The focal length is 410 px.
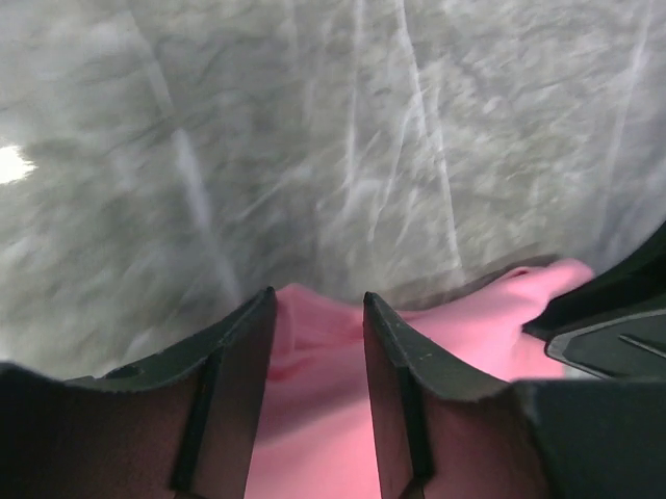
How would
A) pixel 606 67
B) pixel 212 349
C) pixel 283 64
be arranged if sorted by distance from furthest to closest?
1. pixel 606 67
2. pixel 283 64
3. pixel 212 349

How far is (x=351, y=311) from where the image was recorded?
174 mm

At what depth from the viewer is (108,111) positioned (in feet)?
0.382

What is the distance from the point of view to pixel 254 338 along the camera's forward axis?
0.123 m

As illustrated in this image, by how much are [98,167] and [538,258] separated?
22.6cm

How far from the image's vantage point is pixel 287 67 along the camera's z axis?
139 millimetres

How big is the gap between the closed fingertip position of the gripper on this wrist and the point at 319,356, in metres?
0.031

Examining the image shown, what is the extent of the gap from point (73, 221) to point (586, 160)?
263 millimetres

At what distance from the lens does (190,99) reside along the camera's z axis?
12.6 cm

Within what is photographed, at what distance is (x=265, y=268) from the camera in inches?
5.97

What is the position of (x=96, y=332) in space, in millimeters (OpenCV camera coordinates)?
(-74, 25, 127)

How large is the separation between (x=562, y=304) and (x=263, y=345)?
6.83 inches

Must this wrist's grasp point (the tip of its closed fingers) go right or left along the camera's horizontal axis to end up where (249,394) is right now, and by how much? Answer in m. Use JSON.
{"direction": "left", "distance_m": 0.018}

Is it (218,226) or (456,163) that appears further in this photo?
(456,163)

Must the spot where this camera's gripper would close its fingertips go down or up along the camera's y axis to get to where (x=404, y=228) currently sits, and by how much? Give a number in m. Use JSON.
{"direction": "up", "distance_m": 0.028}

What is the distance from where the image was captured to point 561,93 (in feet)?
0.707

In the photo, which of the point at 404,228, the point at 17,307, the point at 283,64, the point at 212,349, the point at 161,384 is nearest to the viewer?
the point at 161,384

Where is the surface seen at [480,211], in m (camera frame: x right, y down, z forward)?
(0.074, -0.020, 0.203)

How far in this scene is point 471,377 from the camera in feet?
0.243

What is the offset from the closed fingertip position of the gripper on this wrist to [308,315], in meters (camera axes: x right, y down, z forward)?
(-0.003, 0.008, 0.015)

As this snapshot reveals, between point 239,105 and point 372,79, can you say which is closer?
point 239,105

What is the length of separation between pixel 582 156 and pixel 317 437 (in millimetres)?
214

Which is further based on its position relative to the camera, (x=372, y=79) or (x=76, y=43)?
(x=372, y=79)

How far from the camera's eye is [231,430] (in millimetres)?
98

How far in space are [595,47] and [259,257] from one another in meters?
0.219

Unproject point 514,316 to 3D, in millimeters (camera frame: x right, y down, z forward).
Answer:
(94, 33, 208)

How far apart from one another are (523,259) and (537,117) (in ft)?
0.252
